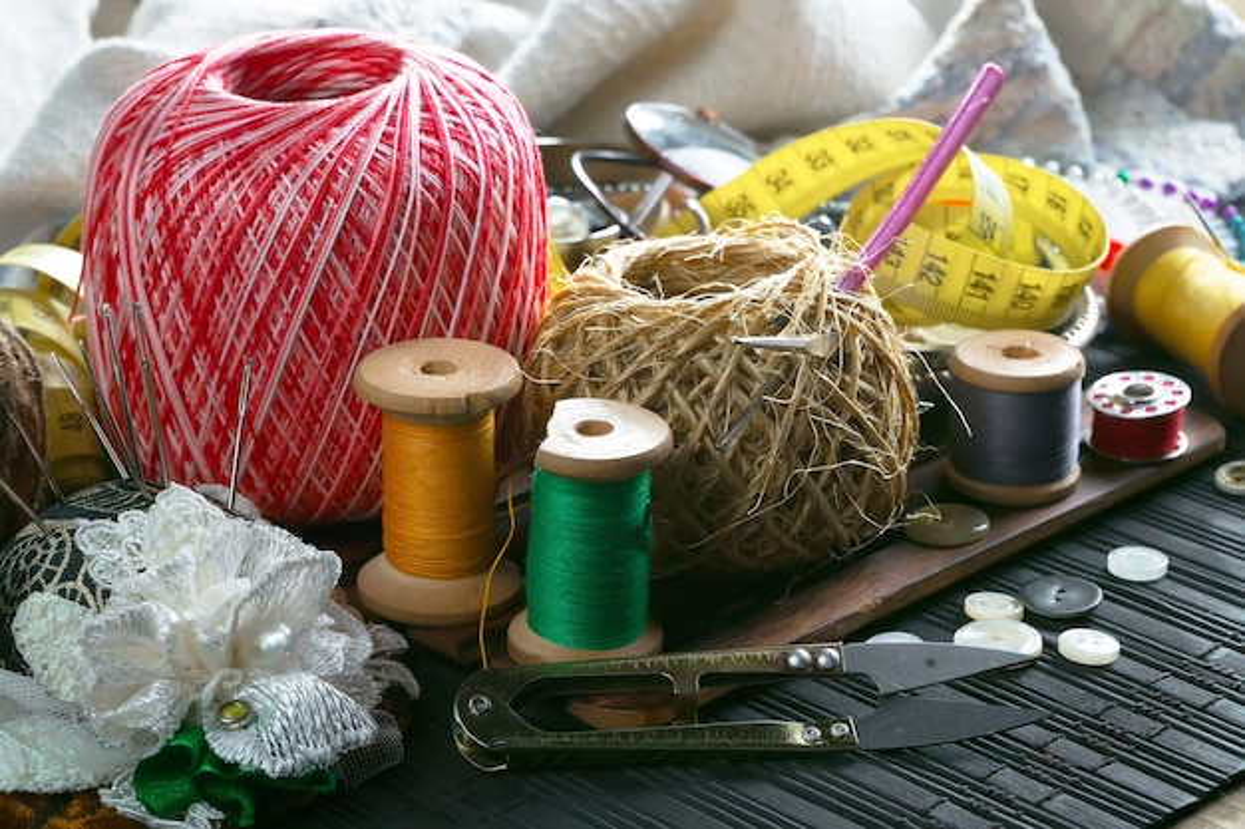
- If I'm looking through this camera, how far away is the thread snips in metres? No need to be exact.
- 0.49 metres
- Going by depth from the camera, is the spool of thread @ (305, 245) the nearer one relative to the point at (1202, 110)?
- Yep
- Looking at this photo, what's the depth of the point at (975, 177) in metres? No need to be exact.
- 0.61 metres
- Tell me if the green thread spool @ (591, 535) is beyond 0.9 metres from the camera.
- Nope
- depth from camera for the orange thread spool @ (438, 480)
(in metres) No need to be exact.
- 0.51 metres
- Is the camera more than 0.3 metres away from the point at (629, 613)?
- Yep
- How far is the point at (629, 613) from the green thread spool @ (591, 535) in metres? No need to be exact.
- 0.02 metres
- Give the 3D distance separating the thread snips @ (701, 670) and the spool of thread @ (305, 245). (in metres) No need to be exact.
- 0.11 metres
